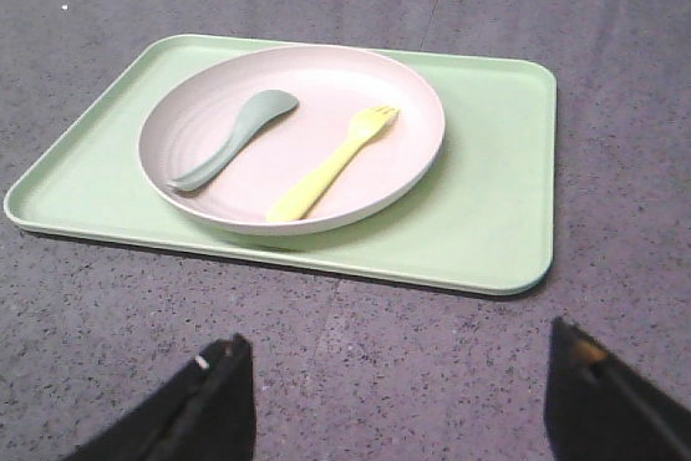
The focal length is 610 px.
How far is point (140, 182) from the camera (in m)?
0.458
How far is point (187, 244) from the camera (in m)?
0.398
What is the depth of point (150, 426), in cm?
8.2
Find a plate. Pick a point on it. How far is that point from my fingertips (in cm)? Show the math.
Where the fingertips would meet: at (400, 380), depth ≈ 11.7 cm
Plate: at (336, 82), depth ≈ 52.8 cm
Forward = object depth - fingertip depth = 52.8 - 11.7 = 41.1 cm
Right of the fingertips ≈ -4.4 cm
Down from the fingertips ≈ -14.3 cm
Total distance = √(forward² + right² + down²) = √(41.1² + (-4.4)² + (-14.3)²) = 43.7 cm
